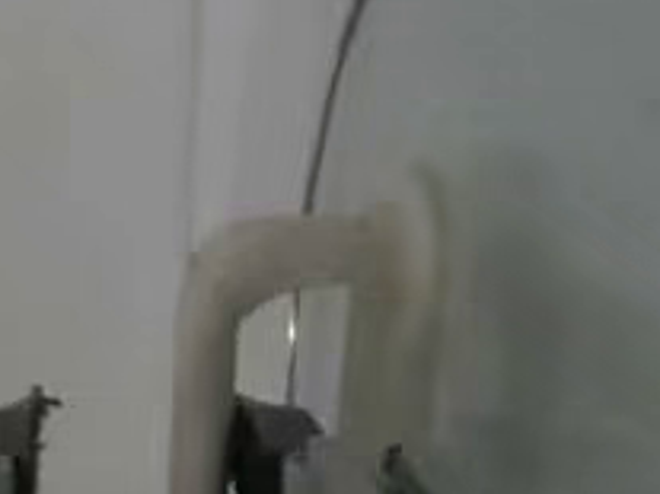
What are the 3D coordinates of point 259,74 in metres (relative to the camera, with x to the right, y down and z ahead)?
(-0.030, -0.070, 0.432)

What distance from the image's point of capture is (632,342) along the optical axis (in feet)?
0.606

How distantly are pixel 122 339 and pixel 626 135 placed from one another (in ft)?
1.442

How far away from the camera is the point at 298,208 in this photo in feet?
1.204

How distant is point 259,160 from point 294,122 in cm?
5.5

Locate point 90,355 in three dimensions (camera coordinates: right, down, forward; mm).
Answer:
(-135, 62, 583)

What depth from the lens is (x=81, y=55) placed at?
0.549m

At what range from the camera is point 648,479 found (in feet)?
0.595

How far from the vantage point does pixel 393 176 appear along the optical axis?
276 mm

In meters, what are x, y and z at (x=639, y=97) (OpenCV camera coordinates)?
(0.048, -0.024, 0.183)

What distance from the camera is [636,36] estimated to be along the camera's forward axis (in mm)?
184

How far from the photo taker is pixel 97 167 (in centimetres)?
56.3

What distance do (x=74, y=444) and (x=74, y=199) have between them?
14.2cm

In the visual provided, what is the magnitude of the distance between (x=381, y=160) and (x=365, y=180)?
0.011 metres

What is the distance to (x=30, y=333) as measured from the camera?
0.567 m

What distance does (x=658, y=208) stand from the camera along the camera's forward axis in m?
0.179
